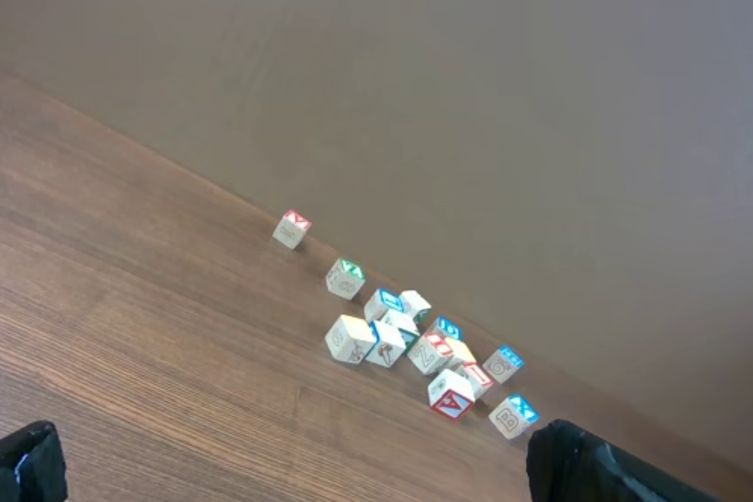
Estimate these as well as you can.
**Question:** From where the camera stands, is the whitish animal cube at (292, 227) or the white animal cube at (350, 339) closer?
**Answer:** The white animal cube.

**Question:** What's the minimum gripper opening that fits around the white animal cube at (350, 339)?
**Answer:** ~0.04 meters.

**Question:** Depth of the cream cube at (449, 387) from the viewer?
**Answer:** ~0.45 meters.

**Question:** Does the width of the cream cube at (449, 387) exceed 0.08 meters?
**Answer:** No.

